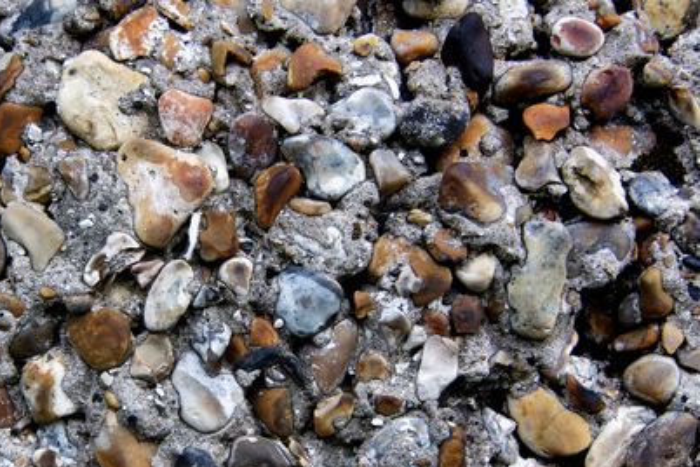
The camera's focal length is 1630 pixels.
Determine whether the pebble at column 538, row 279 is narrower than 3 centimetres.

Yes

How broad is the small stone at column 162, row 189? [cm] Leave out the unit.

3.4

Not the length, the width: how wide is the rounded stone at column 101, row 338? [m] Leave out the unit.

0.023

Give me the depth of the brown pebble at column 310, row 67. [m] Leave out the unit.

0.573

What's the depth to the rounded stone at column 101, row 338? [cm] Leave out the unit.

55.1

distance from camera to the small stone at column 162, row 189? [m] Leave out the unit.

0.555

